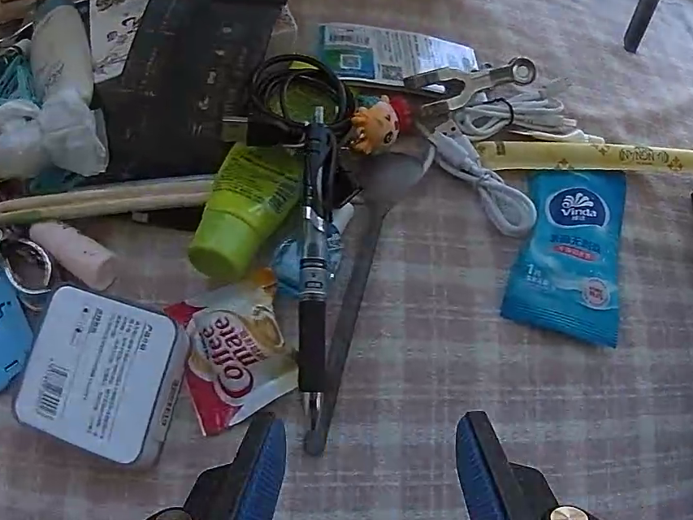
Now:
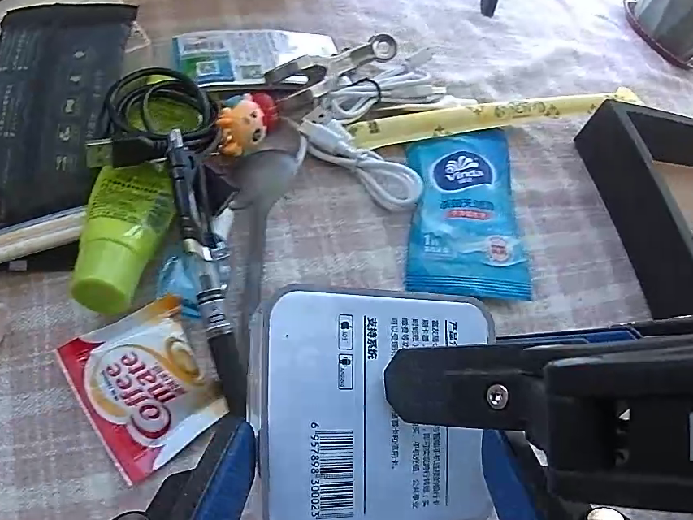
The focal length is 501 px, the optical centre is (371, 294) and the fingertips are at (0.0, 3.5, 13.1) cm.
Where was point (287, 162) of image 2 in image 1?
[413, 168]
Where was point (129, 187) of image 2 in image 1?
[258, 165]
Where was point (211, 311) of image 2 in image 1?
[309, 277]
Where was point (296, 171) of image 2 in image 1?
[420, 178]
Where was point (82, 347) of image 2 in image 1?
[187, 309]
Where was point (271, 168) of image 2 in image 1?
[396, 172]
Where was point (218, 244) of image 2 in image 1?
[333, 235]
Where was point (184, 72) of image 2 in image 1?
[327, 63]
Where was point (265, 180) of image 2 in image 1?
[388, 183]
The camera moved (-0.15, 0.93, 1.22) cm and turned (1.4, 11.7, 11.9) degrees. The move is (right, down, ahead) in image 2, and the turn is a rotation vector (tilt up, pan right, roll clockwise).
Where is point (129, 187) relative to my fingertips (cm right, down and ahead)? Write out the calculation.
In image 1: (258, 165)
Lens distortion: too large to triangulate
Depth ≈ 20.4 cm
Right of the camera ≈ -10.9 cm
Down from the camera ≈ -4.8 cm
From the fingertips = (right, down, depth) - fingertips = (-10.9, -4.8, 20.4) - (0.0, 3.5, 13.1) = (-10.9, -8.3, 7.3) cm
Between the fingers? no
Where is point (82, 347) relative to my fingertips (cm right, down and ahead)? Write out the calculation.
In image 1: (187, 309)
Lens distortion: too large to triangulate
Depth ≈ 17.9 cm
Right of the camera ≈ -11.8 cm
Down from the camera ≈ 2.2 cm
From the fingertips = (right, down, depth) - fingertips = (-11.8, 2.2, 17.9) - (0.0, 3.5, 13.1) = (-11.8, -1.3, 4.8) cm
Between the fingers? no
